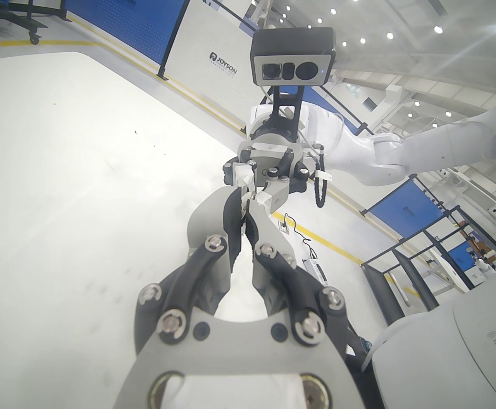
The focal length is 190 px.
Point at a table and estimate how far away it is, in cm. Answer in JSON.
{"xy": [76, 154], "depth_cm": 25.8}
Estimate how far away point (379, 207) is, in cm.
357.5
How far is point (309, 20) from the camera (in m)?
4.712
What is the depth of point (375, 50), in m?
4.305
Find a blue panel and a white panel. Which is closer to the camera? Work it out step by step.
Blue panel: pixel (406, 210), depth ≈ 353.7 cm
White panel: pixel (223, 66), depth ≈ 240.6 cm
Depths: 240.6 < 353.7
Closer: white panel
